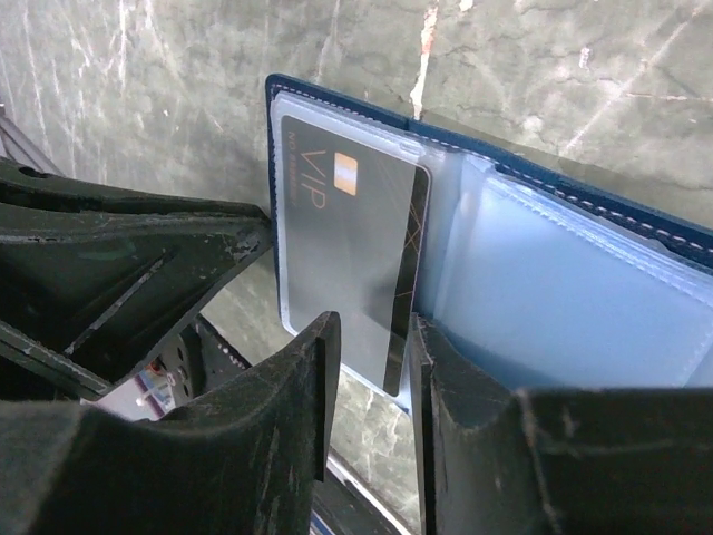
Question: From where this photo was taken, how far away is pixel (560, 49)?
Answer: The camera is 9.5cm from pixel (560, 49).

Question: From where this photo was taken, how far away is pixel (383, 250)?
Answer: The camera is 13.9cm from pixel (383, 250).

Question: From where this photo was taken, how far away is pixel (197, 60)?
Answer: The camera is 20.0cm from pixel (197, 60).

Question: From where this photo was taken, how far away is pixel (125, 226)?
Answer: The camera is 16.2cm from pixel (125, 226).

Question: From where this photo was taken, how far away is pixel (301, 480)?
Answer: The camera is 9.1cm from pixel (301, 480).

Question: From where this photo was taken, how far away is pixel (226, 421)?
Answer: The camera is 7.1cm from pixel (226, 421).

